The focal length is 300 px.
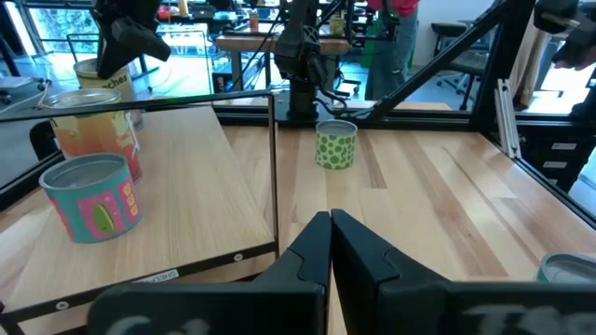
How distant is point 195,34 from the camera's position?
11.163 ft

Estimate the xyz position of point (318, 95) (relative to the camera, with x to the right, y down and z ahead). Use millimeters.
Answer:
(37, -164, 658)

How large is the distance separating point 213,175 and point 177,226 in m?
0.093

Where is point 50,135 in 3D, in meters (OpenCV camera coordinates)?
(-0.420, -0.059, 0.501)

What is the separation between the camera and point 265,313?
0.119 feet

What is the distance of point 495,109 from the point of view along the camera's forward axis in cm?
56.8

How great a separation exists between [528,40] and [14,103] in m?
4.286

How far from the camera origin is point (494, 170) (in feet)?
1.555

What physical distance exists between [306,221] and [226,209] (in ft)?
0.334

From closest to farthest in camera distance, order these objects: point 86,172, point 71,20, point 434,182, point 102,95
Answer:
point 86,172
point 102,95
point 434,182
point 71,20

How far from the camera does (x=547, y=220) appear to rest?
372 mm

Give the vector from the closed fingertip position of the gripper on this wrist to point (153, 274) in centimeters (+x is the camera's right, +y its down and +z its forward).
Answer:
(-12.8, 6.4, 12.9)

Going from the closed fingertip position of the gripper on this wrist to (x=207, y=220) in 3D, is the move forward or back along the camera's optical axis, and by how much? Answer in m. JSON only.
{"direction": "forward", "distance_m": 0.186}

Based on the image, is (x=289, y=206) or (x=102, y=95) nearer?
(x=102, y=95)

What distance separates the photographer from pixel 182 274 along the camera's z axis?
24.6 centimetres

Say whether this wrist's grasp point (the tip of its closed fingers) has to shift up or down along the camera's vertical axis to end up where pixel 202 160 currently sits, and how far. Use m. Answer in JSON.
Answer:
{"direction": "up", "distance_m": 0.032}

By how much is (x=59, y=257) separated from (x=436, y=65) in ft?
1.972

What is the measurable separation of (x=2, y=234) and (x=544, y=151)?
879 millimetres

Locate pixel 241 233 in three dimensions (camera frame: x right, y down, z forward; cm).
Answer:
(-5.5, 5.8, 28.1)

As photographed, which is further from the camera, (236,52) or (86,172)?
(236,52)

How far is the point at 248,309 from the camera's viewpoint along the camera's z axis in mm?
36

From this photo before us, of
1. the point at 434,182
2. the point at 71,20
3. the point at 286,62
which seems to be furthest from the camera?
the point at 71,20

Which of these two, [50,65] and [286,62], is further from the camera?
[50,65]

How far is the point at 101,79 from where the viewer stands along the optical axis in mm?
404

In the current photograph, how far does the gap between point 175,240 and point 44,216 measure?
0.222 meters

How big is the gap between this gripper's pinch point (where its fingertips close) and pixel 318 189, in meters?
0.313

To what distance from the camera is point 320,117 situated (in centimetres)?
60.7
